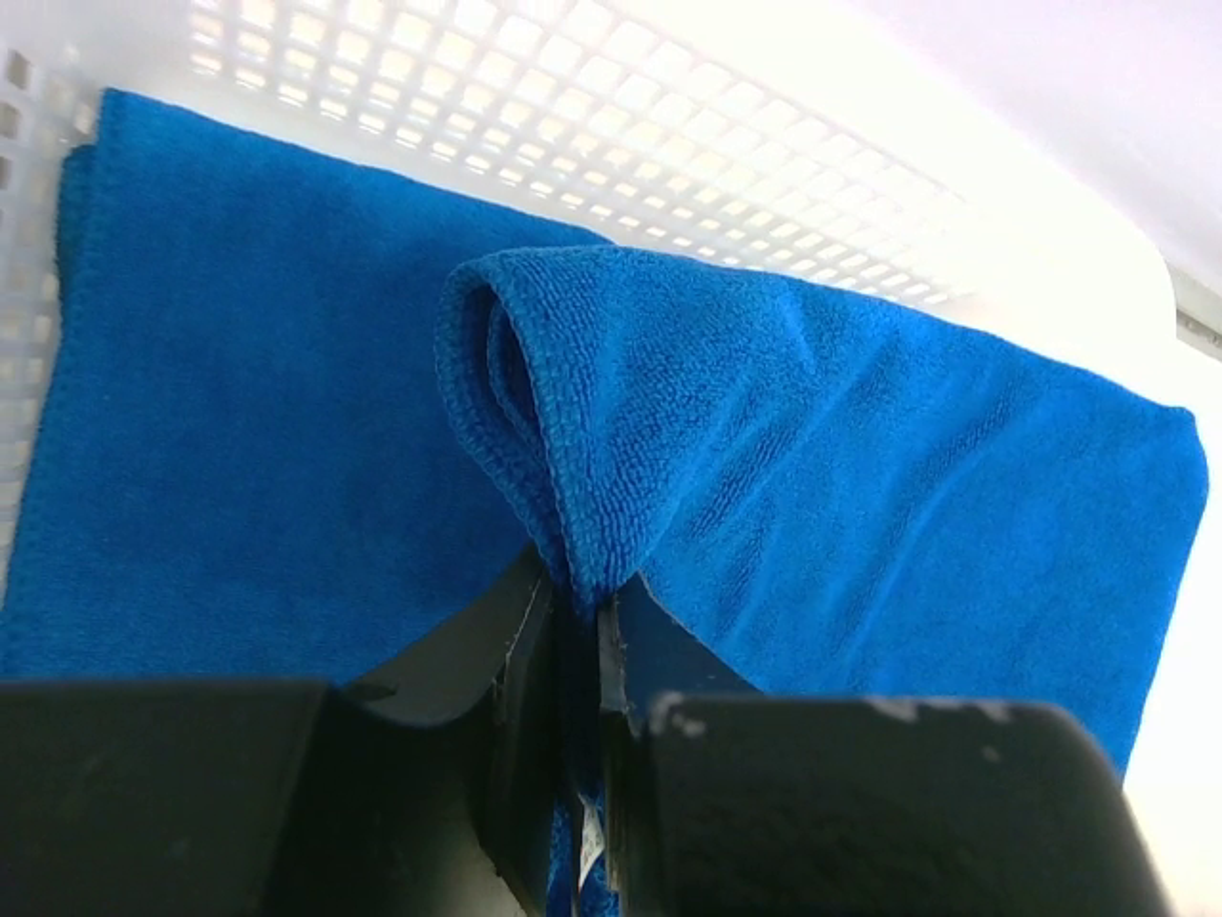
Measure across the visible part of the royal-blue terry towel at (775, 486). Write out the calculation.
Real size ≈ 34.1 cm
Edges: (52, 382), (1187, 546)
Size in the image = √((1187 − 52)² + (546 − 382)²) = 1147 px
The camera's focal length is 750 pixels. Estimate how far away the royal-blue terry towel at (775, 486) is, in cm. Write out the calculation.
Distance from the camera = focal length × real size ÷ size in the image = 750 × 34.1 ÷ 1147 = 22.3 cm
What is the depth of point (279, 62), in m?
0.18
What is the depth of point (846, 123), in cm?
18.4
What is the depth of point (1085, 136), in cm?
34.8
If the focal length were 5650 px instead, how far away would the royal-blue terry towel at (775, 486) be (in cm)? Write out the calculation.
Distance from the camera = focal length × real size ÷ size in the image = 5650 × 34.1 ÷ 1147 = 168.0 cm
